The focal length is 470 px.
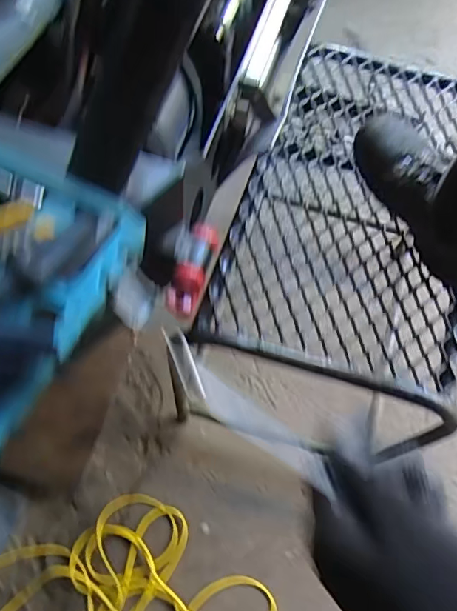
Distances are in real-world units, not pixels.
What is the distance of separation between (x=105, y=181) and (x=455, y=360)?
1.721 ft

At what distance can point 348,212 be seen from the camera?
0.79m

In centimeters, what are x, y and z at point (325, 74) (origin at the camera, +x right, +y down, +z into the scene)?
(18.1, -42.6, 93.1)

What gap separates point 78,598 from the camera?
894 mm

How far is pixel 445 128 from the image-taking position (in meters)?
0.90

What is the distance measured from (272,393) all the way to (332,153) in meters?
0.55

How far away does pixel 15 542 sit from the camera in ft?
3.05

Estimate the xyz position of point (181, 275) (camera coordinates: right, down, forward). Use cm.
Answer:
(-4.7, -2.8, 47.5)

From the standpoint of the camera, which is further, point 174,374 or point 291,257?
point 174,374

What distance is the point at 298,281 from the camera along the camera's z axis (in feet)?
2.34

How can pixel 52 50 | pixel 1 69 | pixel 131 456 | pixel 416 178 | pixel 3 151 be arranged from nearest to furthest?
pixel 3 151, pixel 1 69, pixel 52 50, pixel 416 178, pixel 131 456

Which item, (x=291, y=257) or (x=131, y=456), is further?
(x=131, y=456)

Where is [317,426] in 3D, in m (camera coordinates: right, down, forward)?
(0.214, 0.294, 1.102)

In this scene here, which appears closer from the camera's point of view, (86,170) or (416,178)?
(86,170)

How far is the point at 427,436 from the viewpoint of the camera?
73.9 cm

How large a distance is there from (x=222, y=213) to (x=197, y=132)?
65.8 cm

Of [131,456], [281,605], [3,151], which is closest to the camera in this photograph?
[3,151]

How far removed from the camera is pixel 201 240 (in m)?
0.49

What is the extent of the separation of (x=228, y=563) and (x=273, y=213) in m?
0.71

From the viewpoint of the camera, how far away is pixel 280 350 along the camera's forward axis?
0.64m

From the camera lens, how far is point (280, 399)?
44.24 inches

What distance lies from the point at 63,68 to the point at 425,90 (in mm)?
709

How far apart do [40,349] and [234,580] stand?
0.85 m
